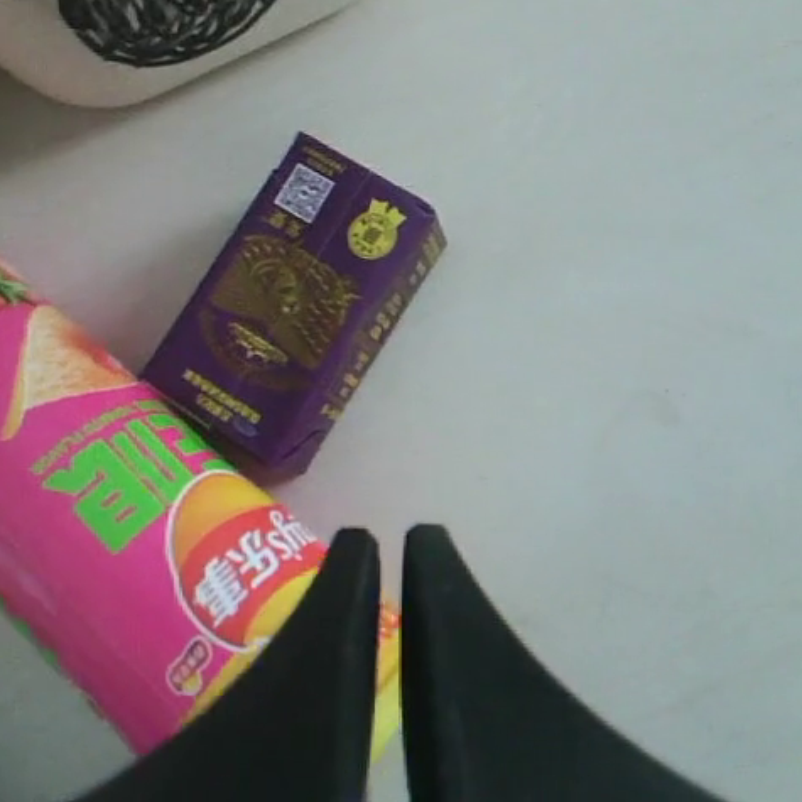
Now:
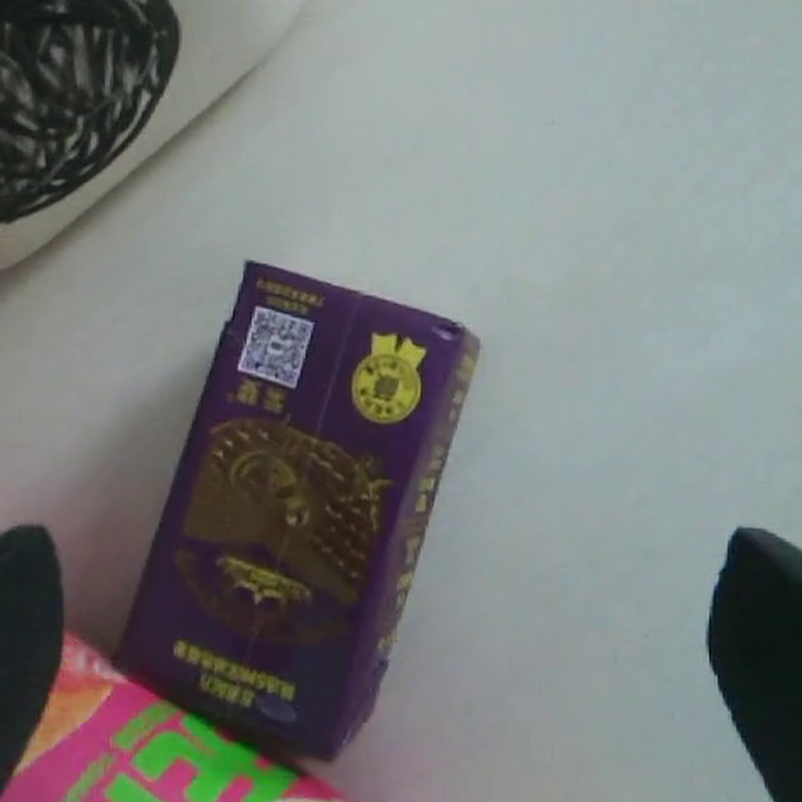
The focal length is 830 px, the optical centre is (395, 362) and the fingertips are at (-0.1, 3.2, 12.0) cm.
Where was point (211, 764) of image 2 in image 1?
[192, 439]
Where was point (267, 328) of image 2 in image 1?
[302, 179]
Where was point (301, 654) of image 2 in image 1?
[270, 395]
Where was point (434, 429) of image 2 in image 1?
[398, 279]
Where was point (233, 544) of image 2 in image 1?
[242, 316]
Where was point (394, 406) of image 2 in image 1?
[374, 248]
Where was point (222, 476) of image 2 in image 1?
[245, 270]
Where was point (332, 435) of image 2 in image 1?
[327, 259]
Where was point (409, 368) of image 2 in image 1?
[391, 226]
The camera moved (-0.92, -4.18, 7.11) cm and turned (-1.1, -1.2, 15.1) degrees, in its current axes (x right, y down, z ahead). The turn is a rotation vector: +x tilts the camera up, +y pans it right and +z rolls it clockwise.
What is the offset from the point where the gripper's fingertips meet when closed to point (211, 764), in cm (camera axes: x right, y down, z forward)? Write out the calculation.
In image 1: (192, 439)
Lens distortion: small
With the camera's turn undone = (192, 439) rotated by (1.1, 1.2, -15.1) degrees = (235, 470)
Parallax in y = 470 − 764 = -294 px
Pixels from centre = 470 − 362 = 108 px
Depth = (focal length × move down − pixels from centre × move ahead) / parallax = (830 × (-4.18) − 108 × 7.11) / (-294) = (-3469.4 − 767.88) / (-294) = -4237.28 / (-294) = 14.4 cm
Right of the camera = (x − centre x) × depth / focal length = (211 − 395) × 14.4 / 830 = -3.2 cm
Down from the camera = (y − centre y) × depth / focal length = (764 − 362) × 14.4 / 830 = 7.0 cm
From the fingertips = (right, down, depth) − fingertips = (-3.2, 7.0, 14.4) − (-0.1, 3.2, 12.0) = (-3.1, 3.8, 2.4) cm
Would closing now pinch that exact spot? no
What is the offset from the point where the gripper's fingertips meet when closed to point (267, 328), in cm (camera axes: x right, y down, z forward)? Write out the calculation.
In image 1: (302, 179)
Lens distortion: small
With the camera's turn undone = (302, 179) rotated by (1.1, 1.2, -15.1) degrees = (272, 191)
Parallax in y = 191 − 328 = -137 px
Pixels from centre = 191 − 362 = -171 px
Depth = (focal length × move down − pixels from centre × move ahead) / parallax = (830 × (-4.18) − (-171) × 7.11) / (-137) = (-3469.4 − (-1215.81)) / (-137) = -2253.59 / (-137) = 16.4 cm
Right of the camera = (x − centre x) × depth / focal length = (267 − 395) × 16.4 / 830 = -2.5 cm
Down from the camera = (y − centre y) × depth / focal length = (328 − 362) × 16.4 / 830 = -0.7 cm
From the fingertips = (right, down, depth) − fingertips = (-2.5, -0.7, 16.4) − (-0.1, 3.2, 12.0) = (-2.4, -3.9, 4.4) cm
Would closing now pinch that exact spot? no
